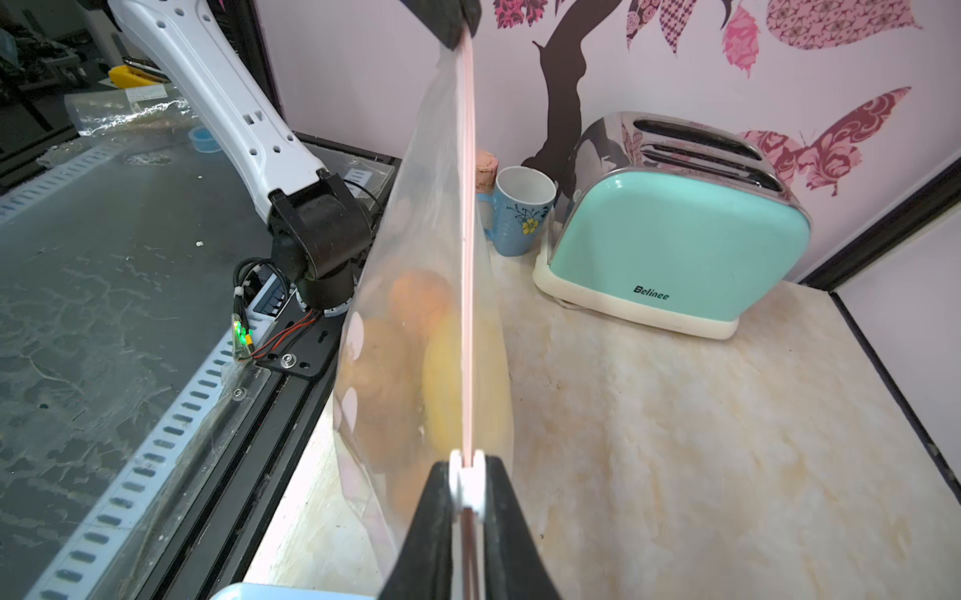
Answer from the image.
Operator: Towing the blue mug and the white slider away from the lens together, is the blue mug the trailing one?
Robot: no
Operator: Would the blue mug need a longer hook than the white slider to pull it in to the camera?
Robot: yes
